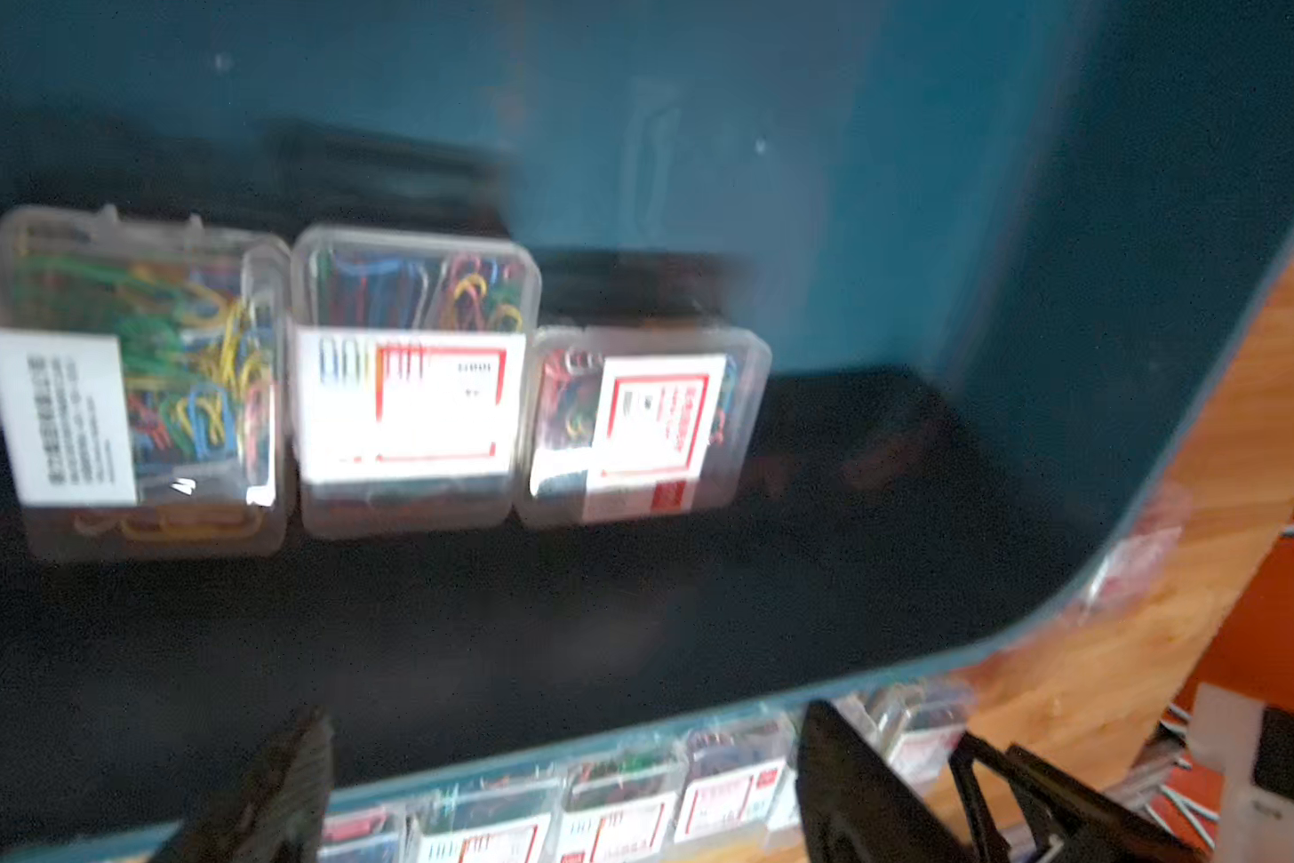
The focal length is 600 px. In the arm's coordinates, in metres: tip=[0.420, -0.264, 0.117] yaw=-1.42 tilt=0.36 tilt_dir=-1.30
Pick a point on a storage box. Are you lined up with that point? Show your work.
Storage box: at (901, 111)
Going straight down, the gripper lands at: (471, 499)
Offset right in the picture ≈ 0.136 m
Offset up in the picture ≈ 0.084 m
Picture right, in the arm's axes = (cos(yaw), sin(yaw)) = (cos(-1.42), sin(-1.42)) = (0.150, -0.989)
Picture up, in the arm's axes = (-sin(yaw), cos(yaw)) = (0.989, 0.150)
Move = offset right × picture right + offset up × picture up = 0.136 × (0.150, -0.989) + 0.084 × (0.989, 0.150) = (0.103, -0.122) m
New position = tip + move = (0.420, -0.264) + (0.103, -0.122) = (0.523, -0.386) m
Length of the move = √(0.103² + (-0.122)²) = 0.160 m
Lined up (within 0.02 m)? 0.160 ≥ 0.02, so no
